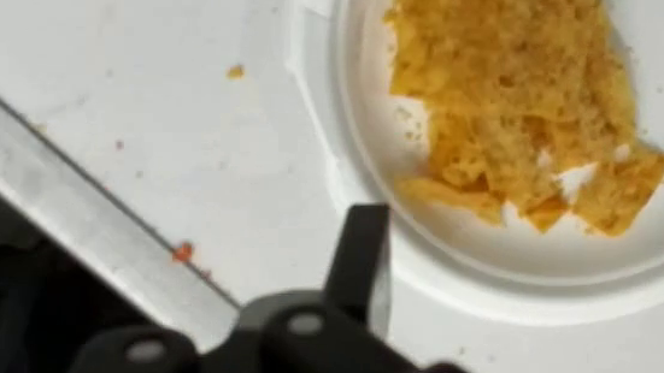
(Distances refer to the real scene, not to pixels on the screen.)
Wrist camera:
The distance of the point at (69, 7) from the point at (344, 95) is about 68 millimetres.
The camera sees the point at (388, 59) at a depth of 222 millimetres.
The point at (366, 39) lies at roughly 218 millimetres from the camera.
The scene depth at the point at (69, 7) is 219 millimetres.
